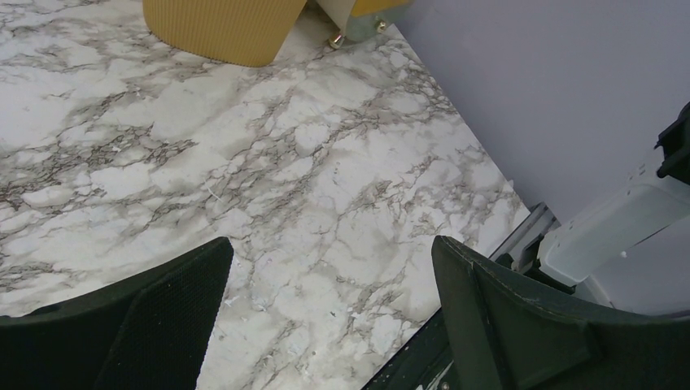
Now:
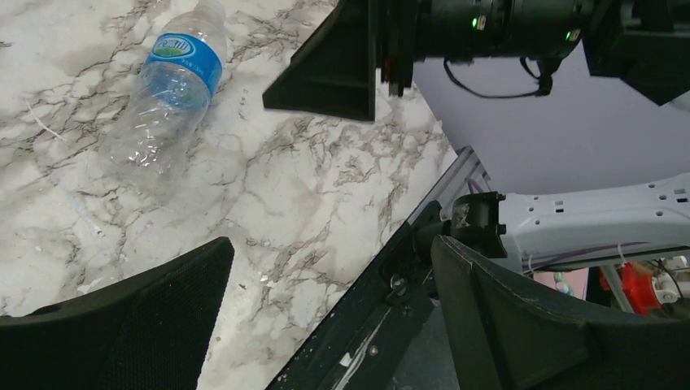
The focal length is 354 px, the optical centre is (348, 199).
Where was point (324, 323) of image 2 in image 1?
[399, 354]
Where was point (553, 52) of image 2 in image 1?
moved
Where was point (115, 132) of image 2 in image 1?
[251, 195]
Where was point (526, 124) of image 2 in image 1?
[599, 180]
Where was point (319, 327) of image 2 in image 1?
[395, 356]
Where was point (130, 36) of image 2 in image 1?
[262, 131]
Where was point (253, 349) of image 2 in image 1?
[340, 366]
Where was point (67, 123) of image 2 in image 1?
[224, 190]
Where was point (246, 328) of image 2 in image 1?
[335, 348]
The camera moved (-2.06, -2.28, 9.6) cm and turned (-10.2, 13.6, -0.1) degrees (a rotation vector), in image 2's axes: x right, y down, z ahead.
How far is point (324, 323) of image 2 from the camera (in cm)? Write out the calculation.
Match in image 1: (399, 354)
Lens distortion: small
With the camera's turn undone = (399, 354) rotated by (10.2, -13.6, 0.1) degrees = (314, 283)
Disparity in y = 283 - 323 = -40 px
Pixels from centre = 283 - 199 = 84 px
Depth = (focal length * move down - pixels from centre * move ahead) / disparity = (354 * (-2.28) - 84 * 9.6) / (-40) = (-807.12 - 806.4) / (-40) = -1613.52 / (-40) = 40.3 cm
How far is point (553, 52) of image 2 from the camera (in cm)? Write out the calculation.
Match in image 1: it moved, so can't triangulate
Estimated depth ~ 22.2 cm
